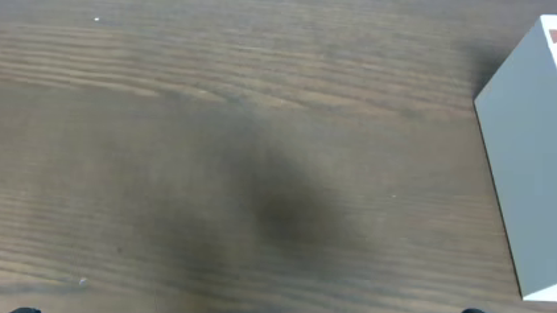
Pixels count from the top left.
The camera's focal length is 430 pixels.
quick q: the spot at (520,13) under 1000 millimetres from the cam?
yes
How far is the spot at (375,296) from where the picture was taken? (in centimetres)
It's roughly 31.8 centimetres from the lens.
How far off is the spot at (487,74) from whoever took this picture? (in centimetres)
44.0 centimetres from the camera.
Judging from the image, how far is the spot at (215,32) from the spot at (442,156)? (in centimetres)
Roughly 24.8 centimetres in a straight line.
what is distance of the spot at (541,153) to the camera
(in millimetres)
Around 313 millimetres.
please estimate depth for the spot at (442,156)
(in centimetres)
About 38.7 centimetres.
